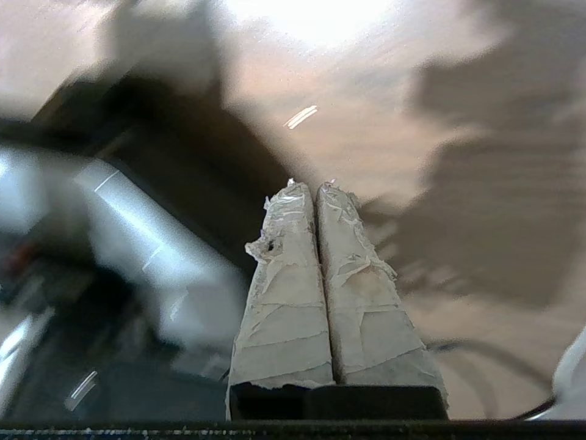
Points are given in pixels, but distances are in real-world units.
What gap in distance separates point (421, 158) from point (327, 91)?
0.141 m

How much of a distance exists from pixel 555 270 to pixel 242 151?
451 millimetres

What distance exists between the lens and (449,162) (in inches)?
19.08

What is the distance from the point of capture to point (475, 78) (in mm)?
429

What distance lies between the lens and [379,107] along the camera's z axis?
0.470 metres

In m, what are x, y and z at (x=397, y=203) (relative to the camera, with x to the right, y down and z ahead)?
(0.140, -0.022, 0.535)

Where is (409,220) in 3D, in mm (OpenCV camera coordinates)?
(159, 0, 546)

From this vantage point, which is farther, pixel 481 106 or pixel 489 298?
pixel 489 298

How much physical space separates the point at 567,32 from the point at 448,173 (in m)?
0.178

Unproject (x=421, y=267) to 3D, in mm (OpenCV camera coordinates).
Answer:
(190, 70, 590)

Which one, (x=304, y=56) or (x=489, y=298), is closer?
(x=304, y=56)

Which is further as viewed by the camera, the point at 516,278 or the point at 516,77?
the point at 516,278

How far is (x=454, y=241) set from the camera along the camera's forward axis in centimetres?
54.8

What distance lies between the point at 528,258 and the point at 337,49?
1.208ft

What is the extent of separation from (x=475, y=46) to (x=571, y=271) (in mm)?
324

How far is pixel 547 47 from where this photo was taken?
1.310 ft

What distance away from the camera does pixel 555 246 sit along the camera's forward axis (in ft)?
1.674

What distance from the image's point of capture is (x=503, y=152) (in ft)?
1.517

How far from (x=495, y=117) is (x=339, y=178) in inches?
7.68

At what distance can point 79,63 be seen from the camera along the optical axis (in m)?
0.545

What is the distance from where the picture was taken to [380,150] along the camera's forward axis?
0.499 metres
